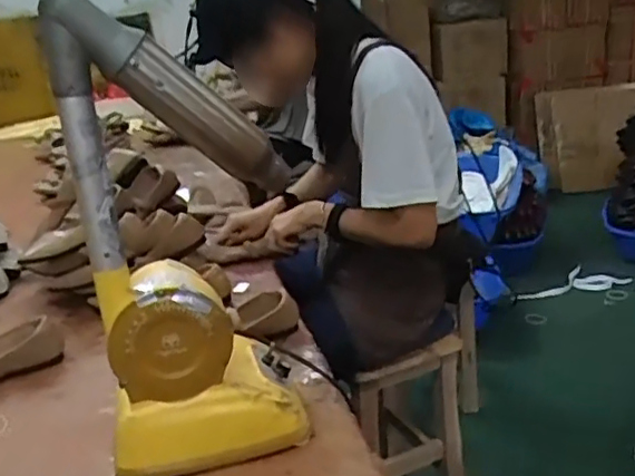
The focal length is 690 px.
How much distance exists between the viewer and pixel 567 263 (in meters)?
2.634

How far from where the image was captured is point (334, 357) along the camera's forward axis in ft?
4.241

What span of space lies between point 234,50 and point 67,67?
27.79 inches

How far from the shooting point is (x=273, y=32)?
3.787 feet

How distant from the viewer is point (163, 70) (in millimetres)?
646

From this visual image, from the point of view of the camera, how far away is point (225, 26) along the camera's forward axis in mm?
1248

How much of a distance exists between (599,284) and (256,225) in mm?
1683

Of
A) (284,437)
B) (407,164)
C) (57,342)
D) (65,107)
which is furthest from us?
(407,164)

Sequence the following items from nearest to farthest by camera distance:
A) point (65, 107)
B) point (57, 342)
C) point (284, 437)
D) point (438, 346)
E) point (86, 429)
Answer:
point (65, 107) → point (284, 437) → point (86, 429) → point (57, 342) → point (438, 346)

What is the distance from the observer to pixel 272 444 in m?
0.748

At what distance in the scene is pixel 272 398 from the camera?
0.755 metres

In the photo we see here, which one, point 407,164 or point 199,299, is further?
point 407,164

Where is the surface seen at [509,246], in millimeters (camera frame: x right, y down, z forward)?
(698, 32, 2497)

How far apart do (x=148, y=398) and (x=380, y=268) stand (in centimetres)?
59.7

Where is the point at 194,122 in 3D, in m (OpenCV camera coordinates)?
(-0.121, -0.114, 0.672)

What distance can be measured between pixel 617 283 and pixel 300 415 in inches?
82.14

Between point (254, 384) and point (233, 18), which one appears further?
point (233, 18)

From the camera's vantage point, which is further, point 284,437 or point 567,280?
point 567,280

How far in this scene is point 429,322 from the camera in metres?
1.290

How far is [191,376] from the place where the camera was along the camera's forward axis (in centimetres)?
71.9

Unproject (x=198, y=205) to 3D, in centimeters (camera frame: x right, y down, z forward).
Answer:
(-26.9, -7.3, 155.4)

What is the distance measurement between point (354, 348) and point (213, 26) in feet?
2.152

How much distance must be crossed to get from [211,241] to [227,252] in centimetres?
4.2
